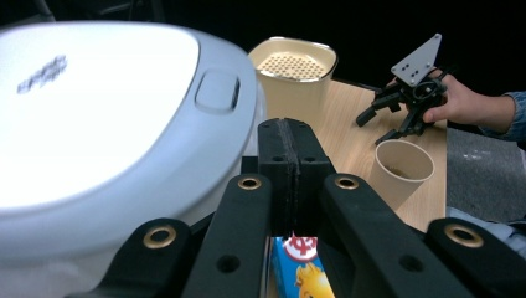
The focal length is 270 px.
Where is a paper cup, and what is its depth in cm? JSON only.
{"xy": [402, 169], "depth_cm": 38.5}
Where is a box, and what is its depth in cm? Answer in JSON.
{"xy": [302, 282], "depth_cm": 26.9}
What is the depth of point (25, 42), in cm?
17.5
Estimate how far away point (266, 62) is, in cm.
47.5
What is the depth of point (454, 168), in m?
1.35
